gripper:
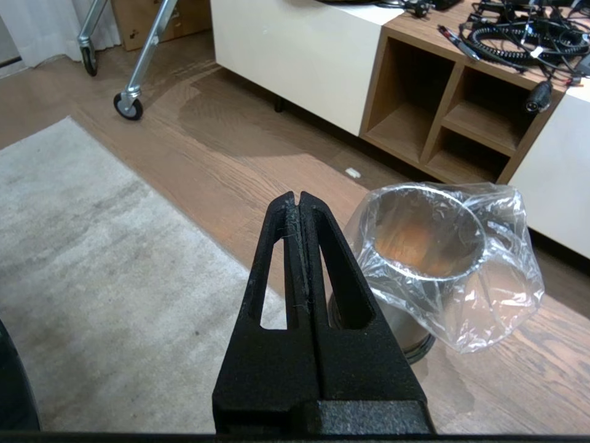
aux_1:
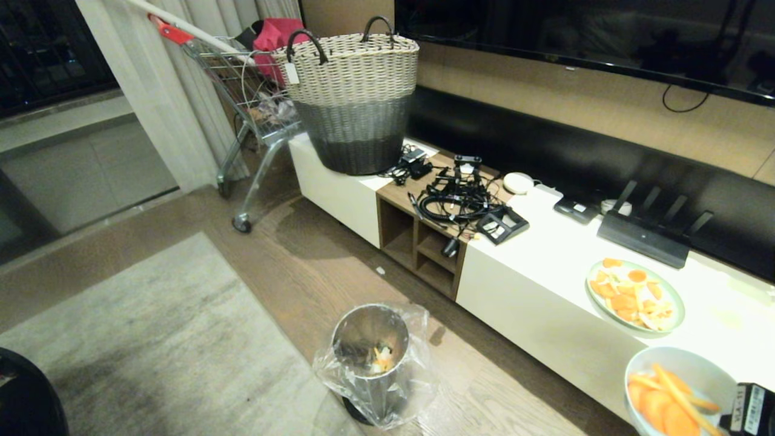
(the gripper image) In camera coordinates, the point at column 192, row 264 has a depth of 97cm.
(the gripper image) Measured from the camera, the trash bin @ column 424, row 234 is 78cm away.
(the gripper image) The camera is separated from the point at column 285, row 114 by 141cm.
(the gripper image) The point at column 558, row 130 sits 78cm from the camera.
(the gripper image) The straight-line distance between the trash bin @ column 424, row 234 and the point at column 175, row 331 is 56cm.
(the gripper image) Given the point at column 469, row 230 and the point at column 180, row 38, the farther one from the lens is the point at column 180, row 38.
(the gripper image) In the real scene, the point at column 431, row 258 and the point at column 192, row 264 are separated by 55cm, point to point.
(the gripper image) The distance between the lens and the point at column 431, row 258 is 80cm.
